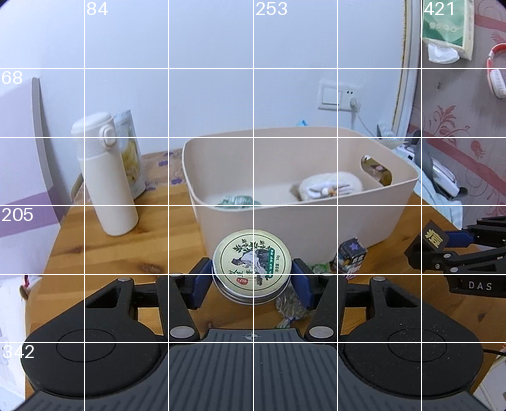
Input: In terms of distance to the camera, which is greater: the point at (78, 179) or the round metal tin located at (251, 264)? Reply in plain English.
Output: Between the round metal tin located at (251, 264) and the point at (78, 179), the one that lies farther from the camera is the point at (78, 179).
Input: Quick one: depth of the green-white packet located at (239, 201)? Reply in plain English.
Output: The distance from the camera to the green-white packet located at (239, 201) comes out to 13.9 inches.
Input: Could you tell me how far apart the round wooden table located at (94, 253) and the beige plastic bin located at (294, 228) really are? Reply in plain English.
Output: The distance of the round wooden table located at (94, 253) from the beige plastic bin located at (294, 228) is about 11.4 inches.
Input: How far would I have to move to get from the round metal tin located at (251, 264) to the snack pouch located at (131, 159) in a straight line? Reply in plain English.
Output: The straight-line distance between the round metal tin located at (251, 264) and the snack pouch located at (131, 159) is 13.8 inches.
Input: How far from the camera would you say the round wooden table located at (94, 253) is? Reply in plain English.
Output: The round wooden table located at (94, 253) is at a depth of 11.4 inches.
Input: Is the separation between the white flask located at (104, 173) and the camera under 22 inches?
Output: yes
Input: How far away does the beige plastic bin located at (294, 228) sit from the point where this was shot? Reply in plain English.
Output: In camera coordinates, the beige plastic bin located at (294, 228) has a depth of 8.3 inches.
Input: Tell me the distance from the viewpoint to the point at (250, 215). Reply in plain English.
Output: The depth of the point at (250, 215) is 7.4 inches.
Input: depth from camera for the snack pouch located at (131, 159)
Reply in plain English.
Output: In this image, the depth of the snack pouch located at (131, 159) is roughly 15.1 inches.
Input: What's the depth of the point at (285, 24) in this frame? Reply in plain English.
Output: The point at (285, 24) appears at a camera distance of 19.1 inches.
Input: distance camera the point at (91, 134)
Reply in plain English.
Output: The camera is separated from the point at (91, 134) by 9.0 inches.
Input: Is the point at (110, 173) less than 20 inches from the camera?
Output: yes
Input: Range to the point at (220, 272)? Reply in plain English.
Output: The distance from the camera to the point at (220, 272) comes out to 5.4 inches.
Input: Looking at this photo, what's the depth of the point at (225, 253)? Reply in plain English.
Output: The estimated depth of the point at (225, 253) from the camera is 5.7 inches.
